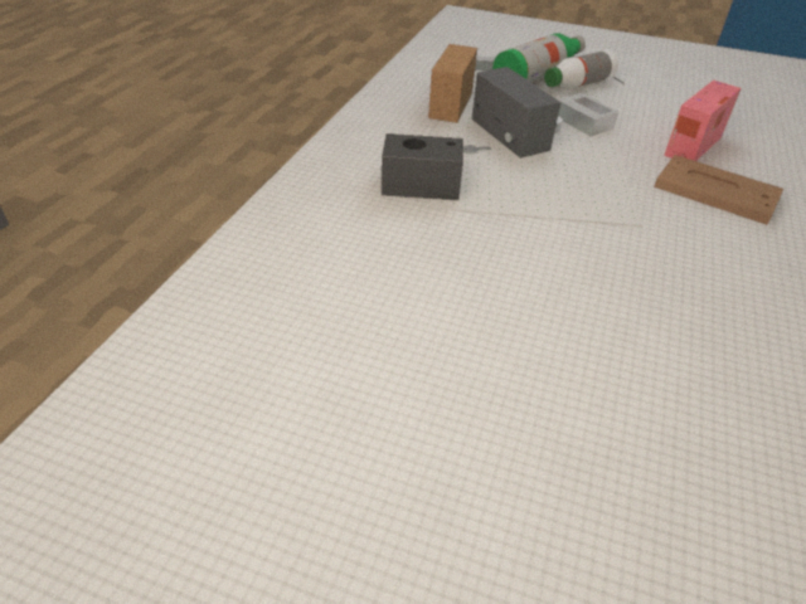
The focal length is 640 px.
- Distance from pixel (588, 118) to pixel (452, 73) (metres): 0.209
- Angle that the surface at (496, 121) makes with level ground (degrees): 90
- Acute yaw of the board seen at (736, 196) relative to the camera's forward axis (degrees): 57
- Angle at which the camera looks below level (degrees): 42
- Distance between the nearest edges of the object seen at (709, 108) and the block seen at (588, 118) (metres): 0.089
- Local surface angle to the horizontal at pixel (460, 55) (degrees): 0
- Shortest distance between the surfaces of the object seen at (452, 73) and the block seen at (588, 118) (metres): 0.136
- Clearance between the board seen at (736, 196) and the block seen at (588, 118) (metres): 0.112
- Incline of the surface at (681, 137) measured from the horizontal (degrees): 90
